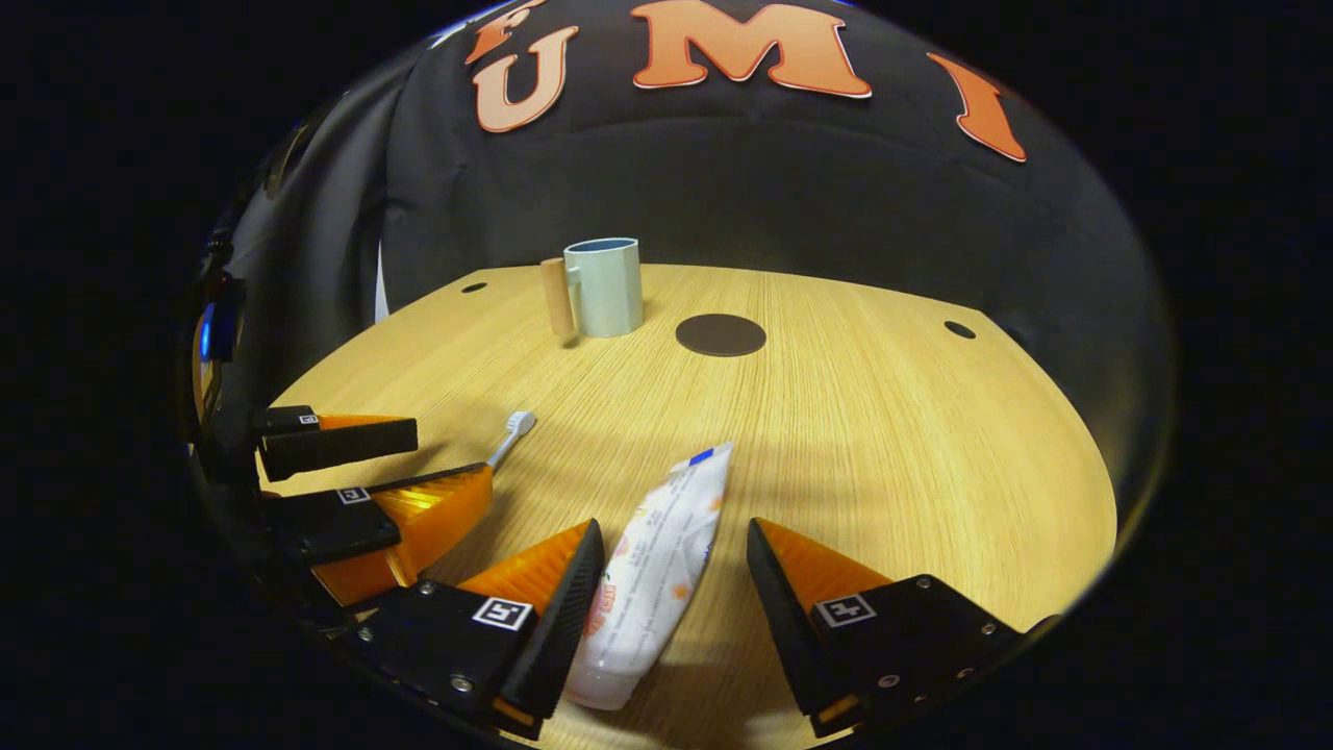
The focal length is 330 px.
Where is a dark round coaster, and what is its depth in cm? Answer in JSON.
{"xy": [714, 334], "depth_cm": 32.0}
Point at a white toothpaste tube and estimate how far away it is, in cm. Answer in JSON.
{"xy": [654, 569], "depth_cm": 11.6}
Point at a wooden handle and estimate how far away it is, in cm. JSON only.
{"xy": [553, 267], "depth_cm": 25.6}
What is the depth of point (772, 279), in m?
0.47
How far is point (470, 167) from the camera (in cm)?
46.6
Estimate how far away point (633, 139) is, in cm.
38.4
